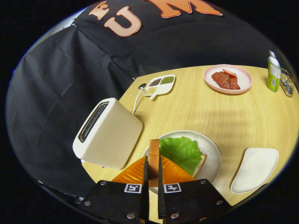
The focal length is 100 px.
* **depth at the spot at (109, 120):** 10 in
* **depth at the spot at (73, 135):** 29 in
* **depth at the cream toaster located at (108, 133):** 10 in
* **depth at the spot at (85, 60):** 28 in
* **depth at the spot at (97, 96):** 36 in
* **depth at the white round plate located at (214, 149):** 7 in
